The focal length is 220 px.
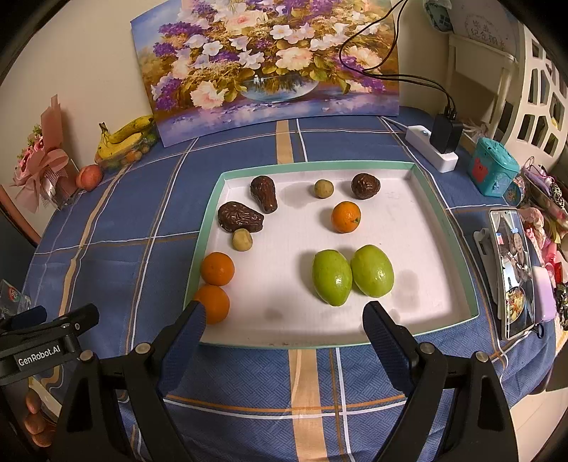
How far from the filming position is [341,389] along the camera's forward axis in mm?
152

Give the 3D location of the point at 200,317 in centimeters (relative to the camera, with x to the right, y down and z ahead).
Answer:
(-4.2, 3.7, 9.9)

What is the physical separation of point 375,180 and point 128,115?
65.0 cm

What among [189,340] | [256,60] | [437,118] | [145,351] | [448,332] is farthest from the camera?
[256,60]

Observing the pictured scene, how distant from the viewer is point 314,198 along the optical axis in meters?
0.28

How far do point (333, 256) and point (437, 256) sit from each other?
0.451ft

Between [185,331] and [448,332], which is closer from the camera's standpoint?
[185,331]

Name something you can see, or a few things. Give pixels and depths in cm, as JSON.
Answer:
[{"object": "power strip", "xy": [432, 148], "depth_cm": 28.6}, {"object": "flower painting", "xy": [269, 60], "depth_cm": 32.7}]

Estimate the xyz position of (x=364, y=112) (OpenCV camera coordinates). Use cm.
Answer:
(18.5, -29.6, 40.1)

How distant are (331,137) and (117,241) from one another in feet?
1.37

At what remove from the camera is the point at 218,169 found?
34.1cm

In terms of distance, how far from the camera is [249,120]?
0.42 metres

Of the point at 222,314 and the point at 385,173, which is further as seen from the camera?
the point at 385,173

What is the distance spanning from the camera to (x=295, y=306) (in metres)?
0.20

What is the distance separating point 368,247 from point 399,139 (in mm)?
301

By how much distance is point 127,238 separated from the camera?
0.29 meters

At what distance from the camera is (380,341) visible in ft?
0.28

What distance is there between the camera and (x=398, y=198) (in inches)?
10.31
